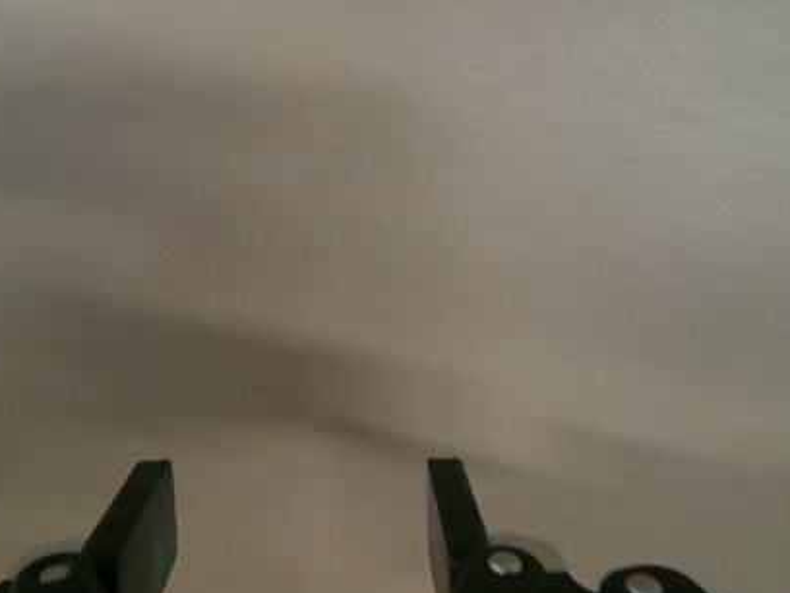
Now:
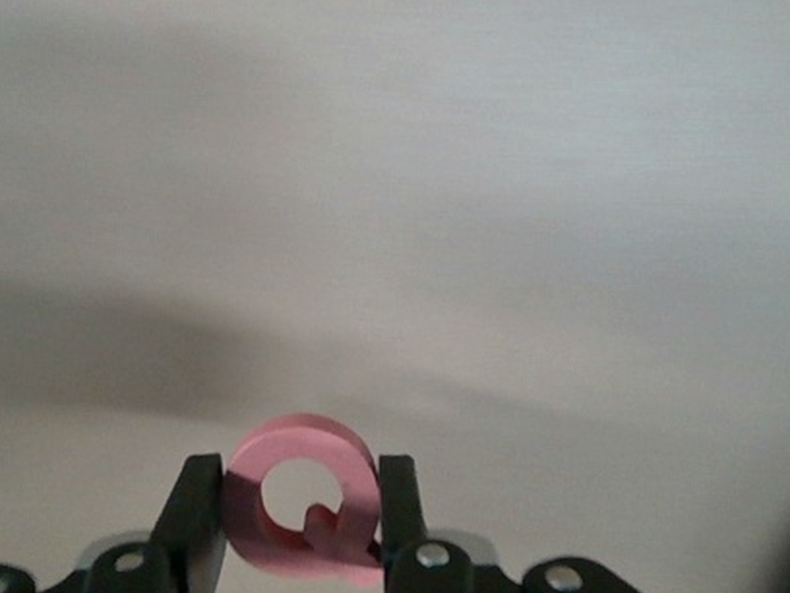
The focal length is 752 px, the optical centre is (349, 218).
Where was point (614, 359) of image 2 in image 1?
[747, 160]
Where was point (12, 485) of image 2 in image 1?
[79, 287]
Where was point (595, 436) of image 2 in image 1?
[725, 256]
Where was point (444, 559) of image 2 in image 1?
on the gripper
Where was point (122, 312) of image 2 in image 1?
[188, 98]
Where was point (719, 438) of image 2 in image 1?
out of view
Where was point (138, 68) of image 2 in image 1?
out of view
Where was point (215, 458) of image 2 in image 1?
on the gripper
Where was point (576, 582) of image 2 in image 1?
on the gripper
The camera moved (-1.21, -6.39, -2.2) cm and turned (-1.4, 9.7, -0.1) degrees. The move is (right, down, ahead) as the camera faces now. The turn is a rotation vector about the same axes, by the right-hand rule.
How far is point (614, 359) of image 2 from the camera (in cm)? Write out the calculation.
Same point in image 1: (747, 160)
Lens distortion: small
Corrected for the turn = (747, 160) rotated by (1.4, -9.7, 0.1) degrees = (597, 147)
Parallax in y = 147 - 359 = -212 px
Pixels from centre = 147 - 218 = -71 px
Depth = (focal length × move down - pixels from centre × move ahead) / parallax = (752 × (-6.39) - (-71) × (-2.2)) / (-212) = (-4805.28 - 156.2) / (-212) = -4961.48 / (-212) = 23.4 cm
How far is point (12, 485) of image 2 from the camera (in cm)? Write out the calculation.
Same point in image 1: (79, 287)
Lens distortion: small
Corrected for the turn = (79, 287) rotated by (1.4, -9.7, 0.1) degrees = (-75, 273)
Parallax in y = 273 - 485 = -212 px
Pixels from centre = 273 - 218 = 55 px
Depth = (focal length × move down - pixels from centre × move ahead) / parallax = (752 × (-6.39) - 55 × (-2.2)) / (-212) = (-4805.28 - (-121)) / (-212) = -4684.28 / (-212) = 22.1 cm
